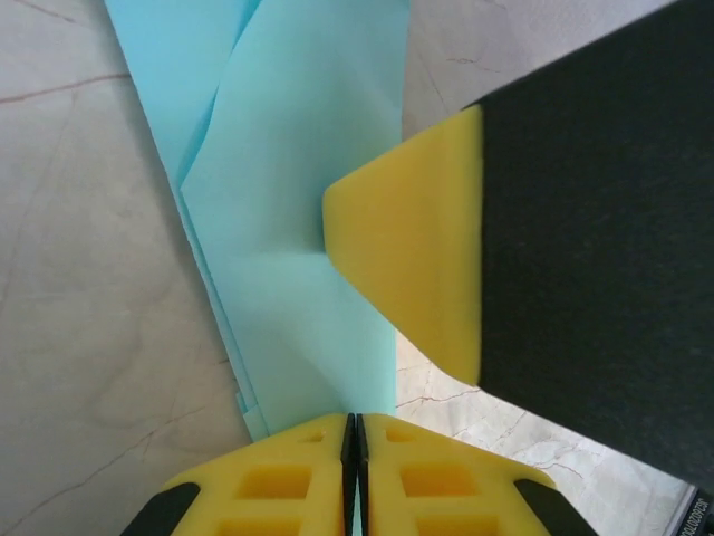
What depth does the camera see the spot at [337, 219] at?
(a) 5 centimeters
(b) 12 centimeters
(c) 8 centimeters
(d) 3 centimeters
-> c
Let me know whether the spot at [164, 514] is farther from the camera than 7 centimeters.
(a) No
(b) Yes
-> a
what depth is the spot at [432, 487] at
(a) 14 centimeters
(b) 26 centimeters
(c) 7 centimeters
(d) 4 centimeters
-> c
